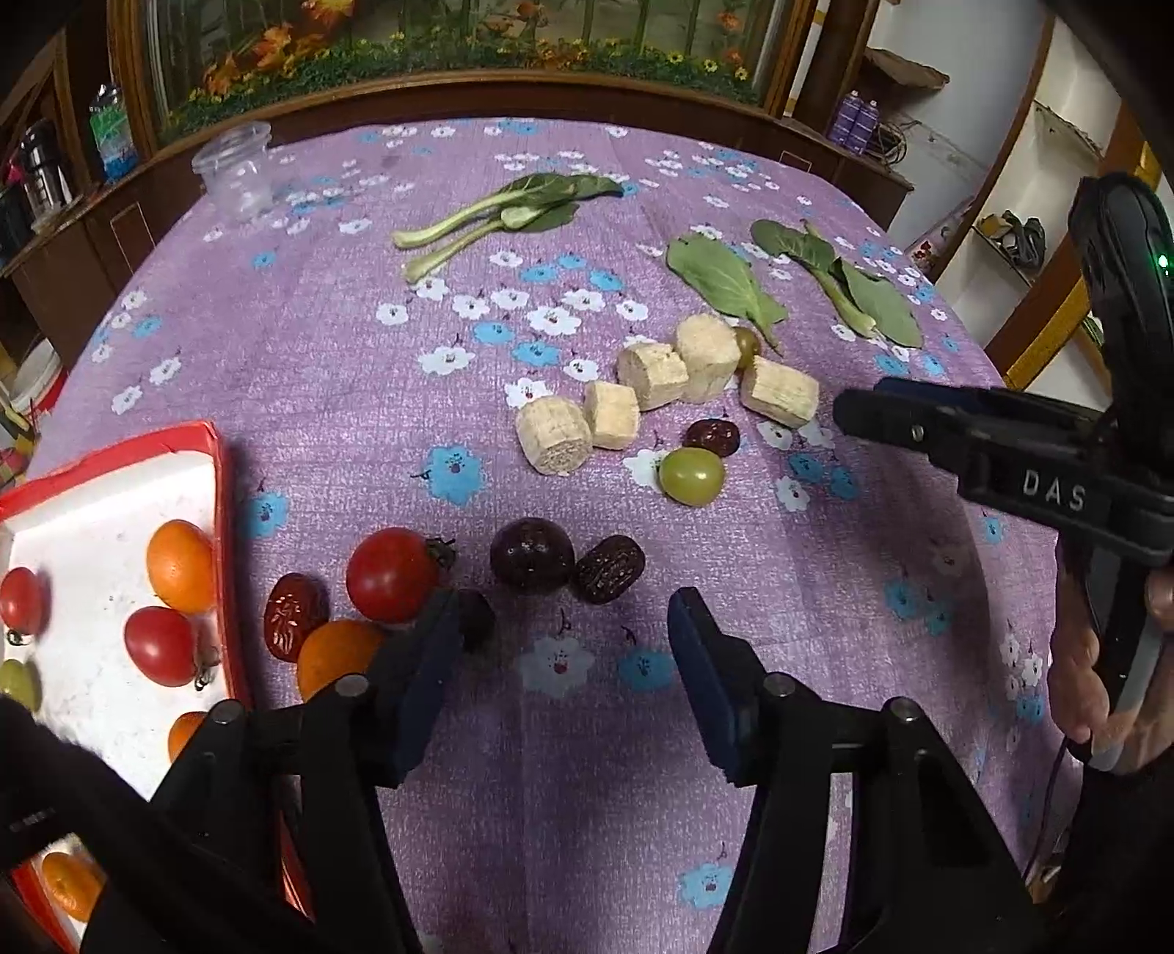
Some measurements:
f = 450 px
If a radar at the camera scanned the scene, which of the green fruit at x=690, y=475 or the orange at x=340, y=647 would give the longer echo delay? the green fruit
Nudge the orange at x=340, y=647 a little rightward in the picture: are the green fruit at x=690, y=475 and the orange at x=340, y=647 then closer together or further apart? closer together
If the picture were rotated 90 degrees to the right, would the dark round fruit at x=532, y=555 sit above or below the orange at x=340, y=647? below
Once the picture is rotated 180 degrees, which would have the larger top-origin y pixel value, the green fruit at x=690, y=475 or the orange at x=340, y=647? the green fruit
If pixel size alone were used to judge real size, would that method underestimate or overestimate the orange at x=340, y=647 relative to the green fruit at x=690, y=475? overestimate
Scrolling through this picture from its lower end, which of the orange at x=340, y=647 or the green fruit at x=690, y=475 do you come across first? the orange
